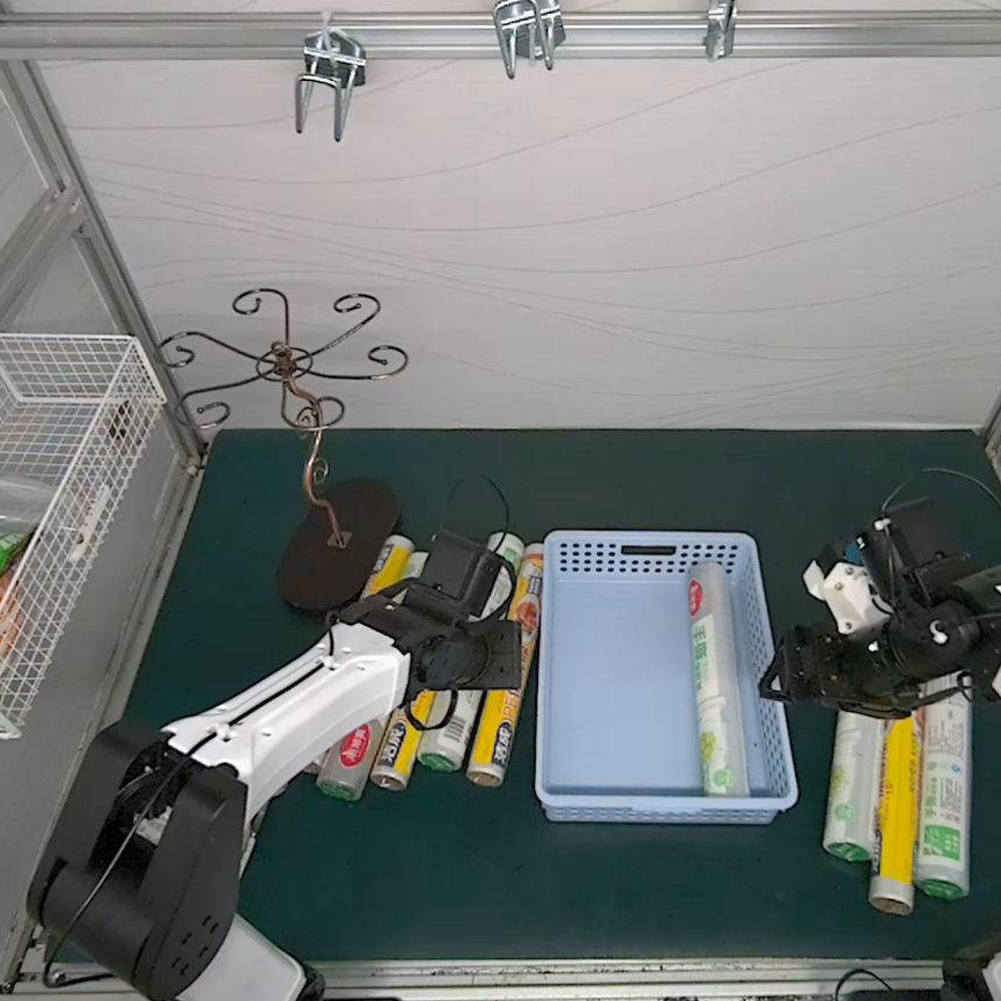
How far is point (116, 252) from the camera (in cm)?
101.0
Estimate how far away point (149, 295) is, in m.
1.067
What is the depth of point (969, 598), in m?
0.543
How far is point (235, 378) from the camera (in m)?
0.843
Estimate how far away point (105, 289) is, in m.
1.027
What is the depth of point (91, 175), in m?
0.949
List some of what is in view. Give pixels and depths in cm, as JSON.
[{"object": "brown metal hook stand", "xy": [288, 367], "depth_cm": 85.8}]
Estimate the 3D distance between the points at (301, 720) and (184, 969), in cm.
14.2
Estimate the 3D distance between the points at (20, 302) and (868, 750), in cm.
96.9
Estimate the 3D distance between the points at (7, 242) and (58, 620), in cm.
45.3
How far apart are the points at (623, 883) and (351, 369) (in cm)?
59.1
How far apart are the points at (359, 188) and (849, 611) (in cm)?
70.2
